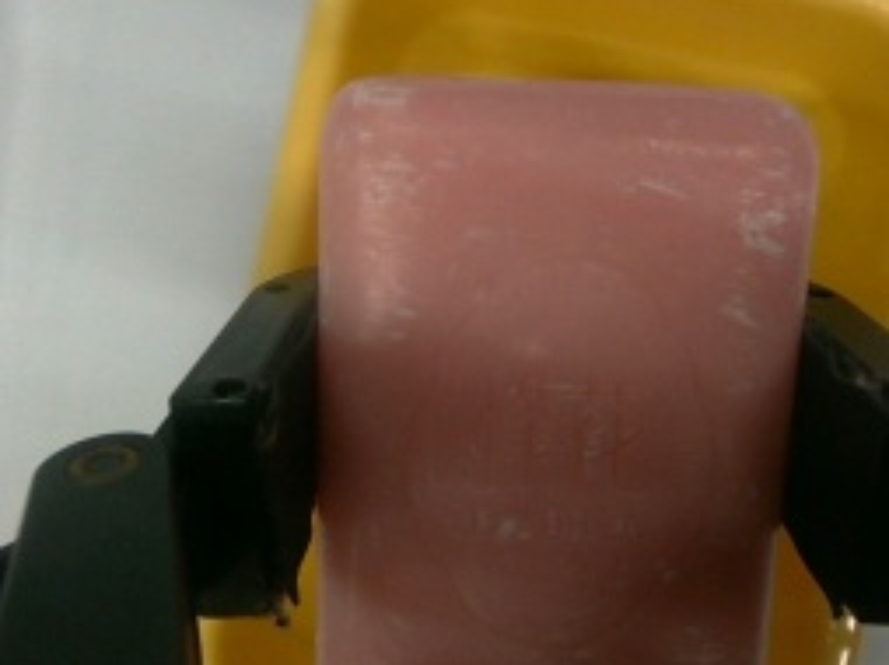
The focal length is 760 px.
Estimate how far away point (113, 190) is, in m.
0.144
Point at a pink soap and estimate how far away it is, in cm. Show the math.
Pixel: (568, 222)
Endpoints: (323, 393), (789, 393)
Size in the image = 789 − 323 = 466 px
Physical size ≈ 4.3 cm
Distance = focal length × physical size / size in the image = 760 × 4.3 / 466 = 7.0 cm
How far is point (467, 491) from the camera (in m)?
0.068
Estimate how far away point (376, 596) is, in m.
0.071
